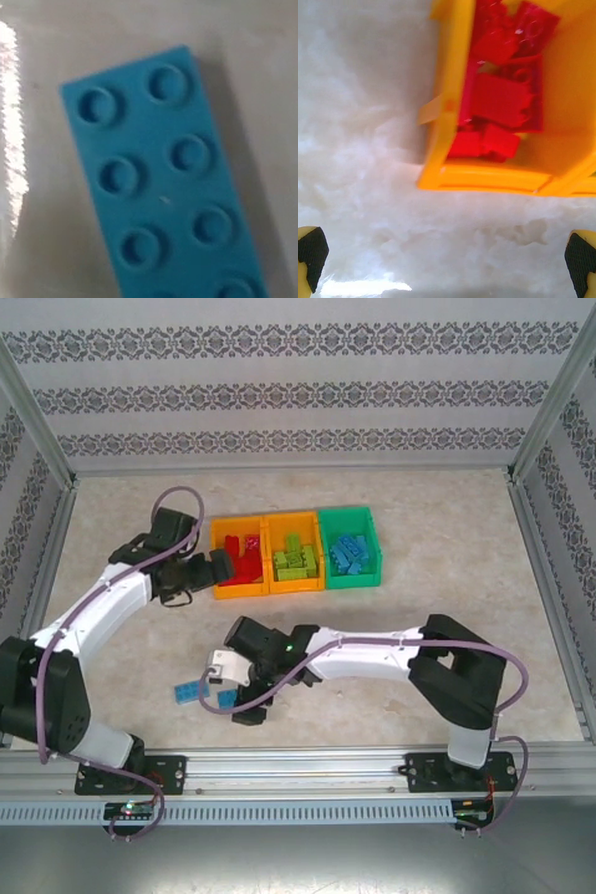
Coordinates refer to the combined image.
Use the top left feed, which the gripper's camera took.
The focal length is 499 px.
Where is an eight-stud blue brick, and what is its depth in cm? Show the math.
Position in the image: (166, 194)
Endpoints: (99, 220), (232, 179)
Apparent size = √((232 - 99)² + (220 - 179)²) = 139 px
Actual size ≈ 3.1 cm
Depth = focal length · actual size / apparent size = 499 · 3.1 / 139 = 11.1 cm
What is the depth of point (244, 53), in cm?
13.1
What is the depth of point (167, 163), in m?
0.109
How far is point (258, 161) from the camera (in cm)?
12.9
